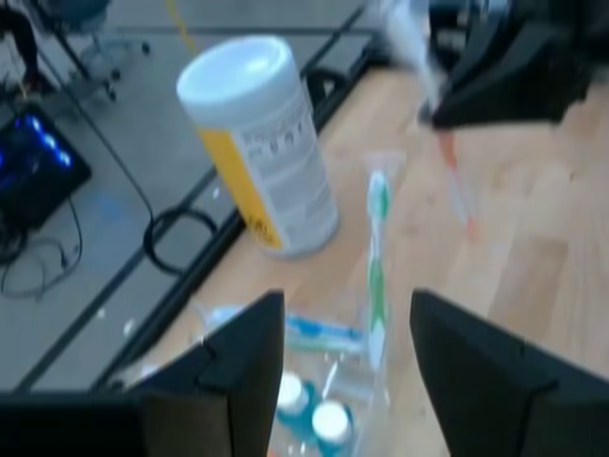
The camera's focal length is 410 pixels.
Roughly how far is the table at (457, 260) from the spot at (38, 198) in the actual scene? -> ~237 centimeters
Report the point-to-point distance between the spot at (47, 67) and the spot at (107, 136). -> ~111 centimeters
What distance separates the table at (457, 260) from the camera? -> ~42 centimeters
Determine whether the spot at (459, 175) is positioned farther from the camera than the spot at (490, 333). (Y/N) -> Y
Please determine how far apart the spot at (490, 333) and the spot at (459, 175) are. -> ~45 centimeters
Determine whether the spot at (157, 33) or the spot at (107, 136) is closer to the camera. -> the spot at (107, 136)
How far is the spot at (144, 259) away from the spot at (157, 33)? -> ~265 centimeters
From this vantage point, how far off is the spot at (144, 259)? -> ~180 centimeters
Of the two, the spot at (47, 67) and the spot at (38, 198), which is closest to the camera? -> the spot at (38, 198)
